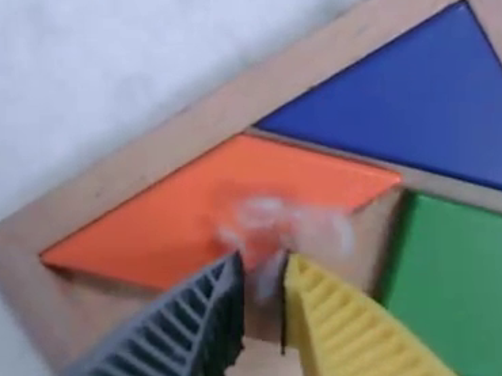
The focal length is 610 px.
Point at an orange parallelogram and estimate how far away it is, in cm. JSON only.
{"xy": [185, 215], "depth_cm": 12.4}
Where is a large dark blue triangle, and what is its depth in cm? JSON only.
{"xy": [428, 106], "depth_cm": 12.0}
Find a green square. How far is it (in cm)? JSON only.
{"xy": [475, 291], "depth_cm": 12.4}
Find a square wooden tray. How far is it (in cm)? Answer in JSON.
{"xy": [225, 120], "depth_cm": 12.2}
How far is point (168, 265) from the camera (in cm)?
12.5
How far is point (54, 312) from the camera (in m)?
0.13
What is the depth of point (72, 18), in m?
0.13
